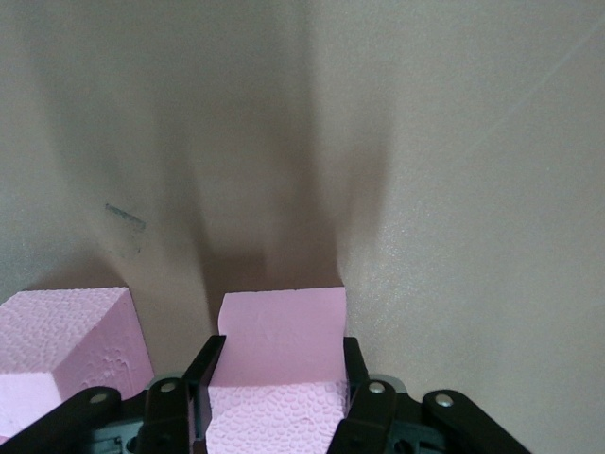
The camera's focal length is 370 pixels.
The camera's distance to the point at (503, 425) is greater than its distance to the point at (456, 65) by 6.9 cm.
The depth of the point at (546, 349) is 19.0 cm.
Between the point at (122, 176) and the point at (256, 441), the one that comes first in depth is the point at (256, 441).
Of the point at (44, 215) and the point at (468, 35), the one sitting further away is the point at (44, 215).
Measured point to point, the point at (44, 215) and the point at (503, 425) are 27.0 cm apart.
